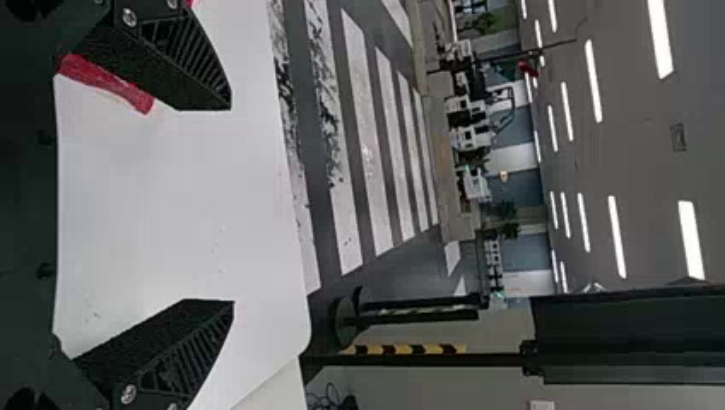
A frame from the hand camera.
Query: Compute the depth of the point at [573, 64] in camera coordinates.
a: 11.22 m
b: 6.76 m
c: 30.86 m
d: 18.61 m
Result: b
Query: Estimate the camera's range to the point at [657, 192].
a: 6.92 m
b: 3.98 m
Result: b
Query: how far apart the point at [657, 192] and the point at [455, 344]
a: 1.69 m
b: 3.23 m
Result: b
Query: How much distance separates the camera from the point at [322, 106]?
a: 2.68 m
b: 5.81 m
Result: a
